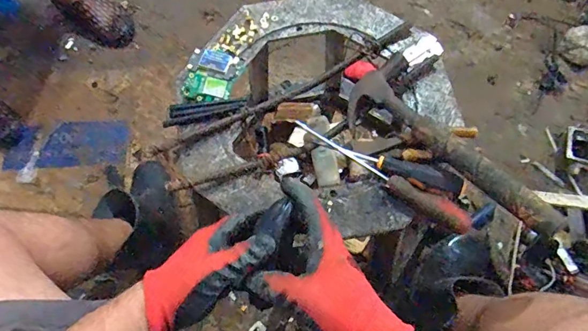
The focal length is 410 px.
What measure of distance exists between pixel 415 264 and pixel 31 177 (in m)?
0.851

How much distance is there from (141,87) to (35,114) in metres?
0.245

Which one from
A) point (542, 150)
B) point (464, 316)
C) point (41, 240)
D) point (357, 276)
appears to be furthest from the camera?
point (542, 150)

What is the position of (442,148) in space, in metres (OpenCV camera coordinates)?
(0.178, -0.021, 0.493)

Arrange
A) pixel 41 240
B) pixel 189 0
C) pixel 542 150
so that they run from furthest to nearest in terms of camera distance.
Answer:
1. pixel 189 0
2. pixel 542 150
3. pixel 41 240

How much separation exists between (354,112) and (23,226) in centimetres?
43.9

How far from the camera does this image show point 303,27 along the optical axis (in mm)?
641

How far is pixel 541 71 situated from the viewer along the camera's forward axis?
970 millimetres

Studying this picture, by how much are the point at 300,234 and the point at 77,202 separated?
0.694 metres

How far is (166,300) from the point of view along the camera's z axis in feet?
1.222

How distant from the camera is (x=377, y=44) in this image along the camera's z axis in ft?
1.996

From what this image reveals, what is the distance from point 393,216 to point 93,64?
87.1cm

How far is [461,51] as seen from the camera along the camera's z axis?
1.014m

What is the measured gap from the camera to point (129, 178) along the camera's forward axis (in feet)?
3.012

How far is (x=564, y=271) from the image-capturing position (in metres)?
0.719

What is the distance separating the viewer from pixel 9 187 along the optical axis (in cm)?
90.6

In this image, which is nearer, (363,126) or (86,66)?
(363,126)

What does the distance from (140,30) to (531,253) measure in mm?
1041

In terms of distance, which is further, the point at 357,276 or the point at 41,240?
the point at 41,240

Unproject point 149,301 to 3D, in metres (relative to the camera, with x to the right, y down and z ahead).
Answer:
(-0.131, 0.123, 0.372)

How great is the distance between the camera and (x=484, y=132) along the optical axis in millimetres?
969

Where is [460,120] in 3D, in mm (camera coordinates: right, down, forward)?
(229, -62, 565)

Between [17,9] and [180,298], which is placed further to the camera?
[17,9]
